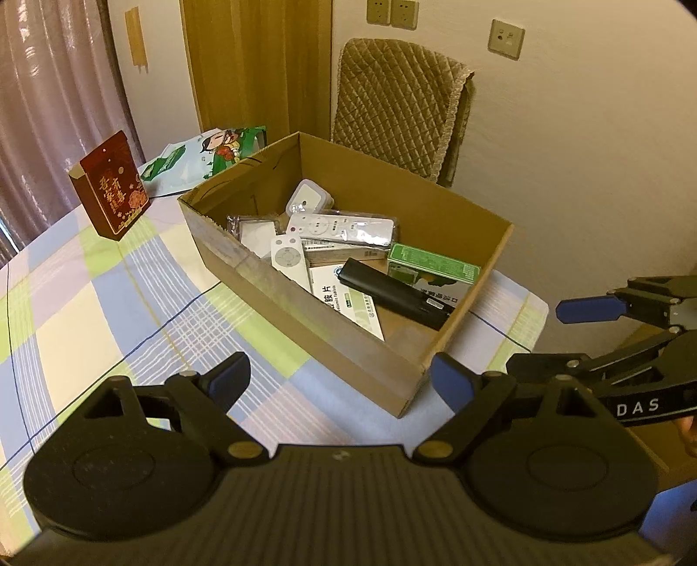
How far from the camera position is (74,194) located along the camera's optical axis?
1139 millimetres

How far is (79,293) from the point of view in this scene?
40.5cm

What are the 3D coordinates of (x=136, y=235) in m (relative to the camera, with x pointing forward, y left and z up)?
(0.488, 0.361, 0.075)

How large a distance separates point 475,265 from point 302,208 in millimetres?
259

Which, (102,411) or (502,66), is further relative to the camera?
(502,66)

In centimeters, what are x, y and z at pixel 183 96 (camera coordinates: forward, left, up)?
(70.9, 43.1, 49.2)

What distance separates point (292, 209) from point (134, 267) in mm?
273

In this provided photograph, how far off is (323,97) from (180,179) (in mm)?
682

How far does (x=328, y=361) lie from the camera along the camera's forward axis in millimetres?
333

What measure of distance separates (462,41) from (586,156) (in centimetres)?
42.7

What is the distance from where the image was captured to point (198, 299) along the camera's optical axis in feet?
1.35

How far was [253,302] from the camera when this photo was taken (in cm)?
38.7

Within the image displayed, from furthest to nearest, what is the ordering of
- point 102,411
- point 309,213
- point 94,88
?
point 94,88 → point 309,213 → point 102,411

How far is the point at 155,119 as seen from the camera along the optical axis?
0.94 metres

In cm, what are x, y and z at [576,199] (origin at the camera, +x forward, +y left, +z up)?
(68.0, -62.5, 20.8)

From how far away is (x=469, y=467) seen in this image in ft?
0.17

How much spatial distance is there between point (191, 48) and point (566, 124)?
0.92m

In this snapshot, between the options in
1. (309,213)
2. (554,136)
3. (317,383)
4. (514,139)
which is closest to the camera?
(317,383)

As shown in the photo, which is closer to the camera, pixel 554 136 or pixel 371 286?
pixel 371 286

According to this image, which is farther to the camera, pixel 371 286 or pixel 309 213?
pixel 309 213

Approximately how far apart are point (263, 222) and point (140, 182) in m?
0.28

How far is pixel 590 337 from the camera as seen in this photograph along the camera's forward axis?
864 millimetres

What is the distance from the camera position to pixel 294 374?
0.35m
